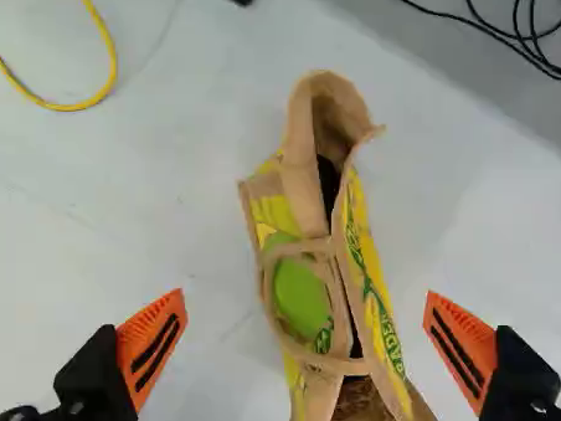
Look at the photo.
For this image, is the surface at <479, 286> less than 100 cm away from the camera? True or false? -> true
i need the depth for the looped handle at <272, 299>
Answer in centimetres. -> 52.9 cm, roughly.
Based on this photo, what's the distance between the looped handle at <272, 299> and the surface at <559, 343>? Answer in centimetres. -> 66.8 cm
